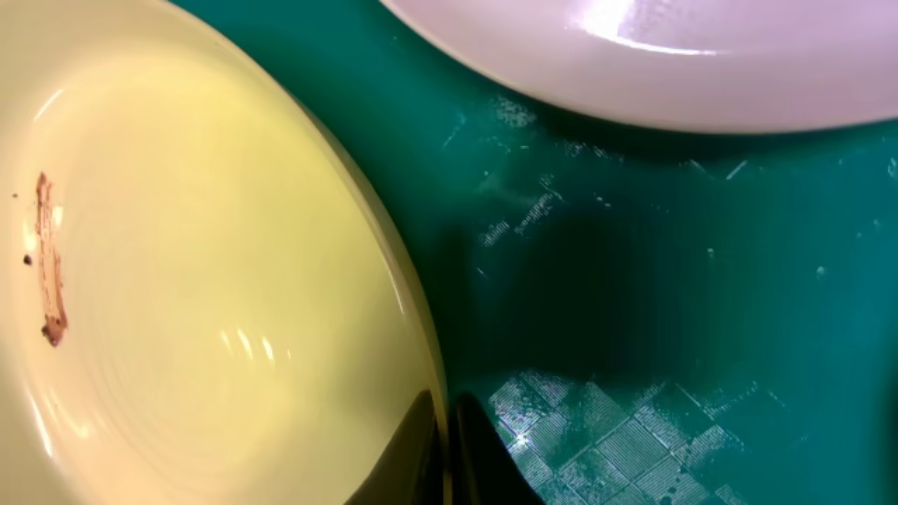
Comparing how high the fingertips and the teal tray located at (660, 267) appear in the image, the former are lower.
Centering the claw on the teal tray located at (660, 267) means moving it 0.049 m to the right and 0.025 m up.
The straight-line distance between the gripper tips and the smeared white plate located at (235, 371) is 0.075 m.
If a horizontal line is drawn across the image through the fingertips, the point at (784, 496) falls below it.
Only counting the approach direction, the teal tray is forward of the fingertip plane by 0.020 m.
